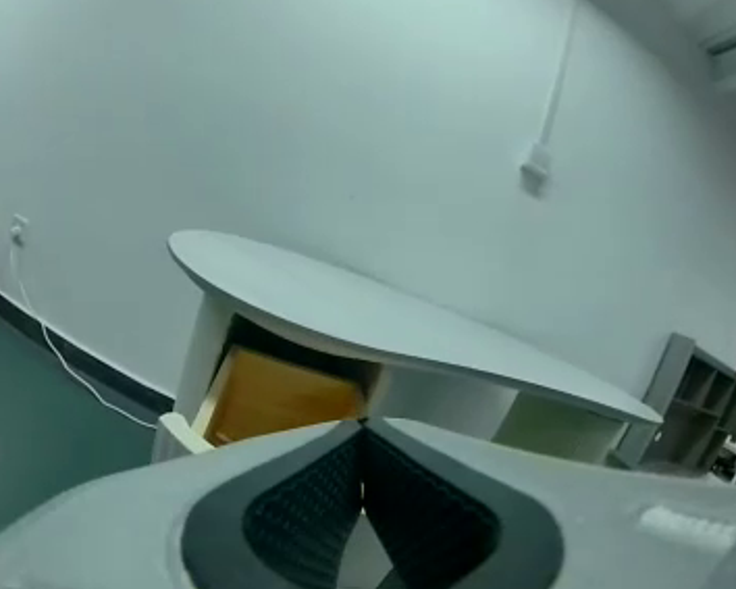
1. How far away does point (144, 359) sit from the point where this was shot in m?
0.970 meters, roughly.
2. Along the viewing direction, how far away is point (146, 300) in m?
Estimated at 0.929 meters.
3. What's the camera's distance to the drawer at pixel (273, 388) in m?
That's 0.481 meters.
4. the depth at point (371, 184) in m?
Its depth is about 0.905 meters.
5. Which sits in front relative to the camera, point (208, 321) or point (500, 132)?
Point (208, 321) is in front.
6. Estimate how far from the lens point (356, 44) is. In m, please.
I'd estimate 0.817 meters.
7. how far away is point (445, 323) from the camera in this shot
In m, please.
Maybe 0.713 meters.
